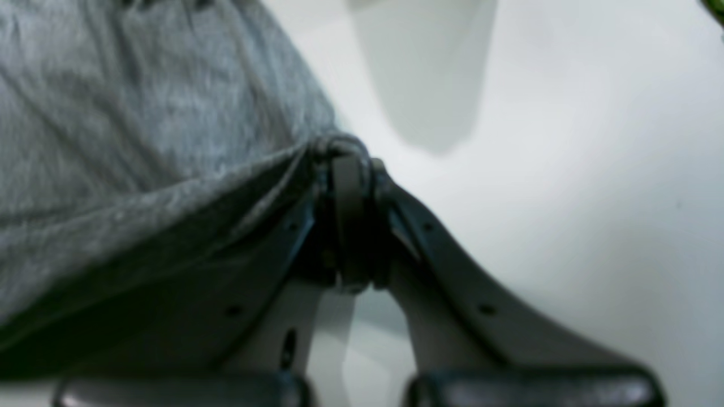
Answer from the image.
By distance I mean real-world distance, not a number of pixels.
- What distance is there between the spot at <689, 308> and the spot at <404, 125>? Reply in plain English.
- The actual distance between the spot at <689, 308> and the spot at <404, 125> is close to 199 millimetres.
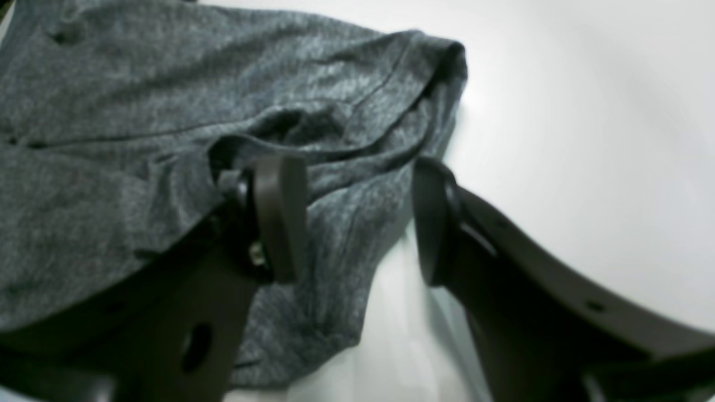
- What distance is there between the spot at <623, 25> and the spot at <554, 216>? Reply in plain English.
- The actual distance between the spot at <623, 25> and the spot at <554, 216> is close to 106 millimetres.
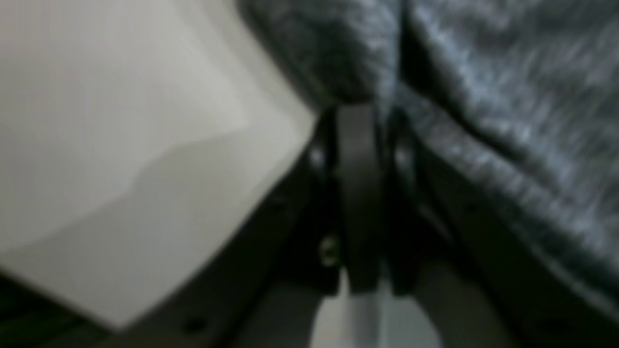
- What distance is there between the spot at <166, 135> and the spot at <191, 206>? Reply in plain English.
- The actual distance between the spot at <166, 135> and the spot at <191, 206> is close to 21 millimetres.
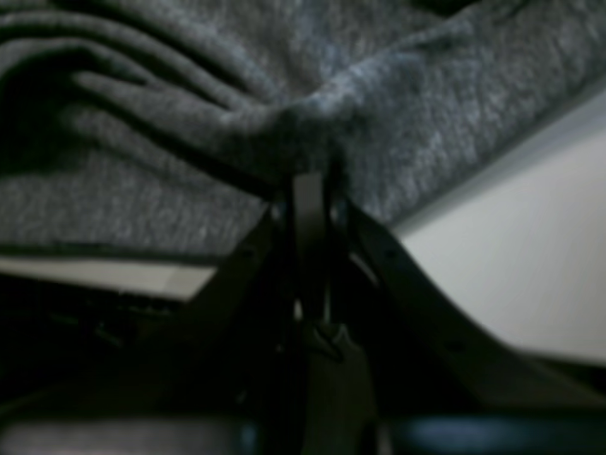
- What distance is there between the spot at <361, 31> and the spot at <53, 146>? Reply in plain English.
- The actual distance between the spot at <361, 31> and the spot at <53, 146> is close to 129 millimetres.
